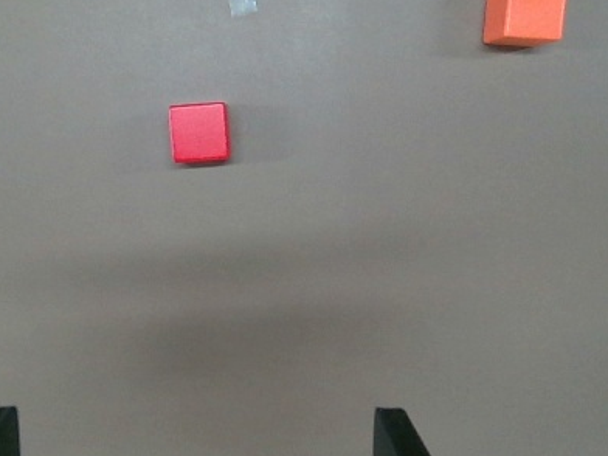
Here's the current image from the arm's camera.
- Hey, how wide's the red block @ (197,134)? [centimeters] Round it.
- About 5 centimeters across.
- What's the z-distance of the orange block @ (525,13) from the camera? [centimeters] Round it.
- Its depth is about 49 centimeters.
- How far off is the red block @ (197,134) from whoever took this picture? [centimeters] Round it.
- About 51 centimeters.
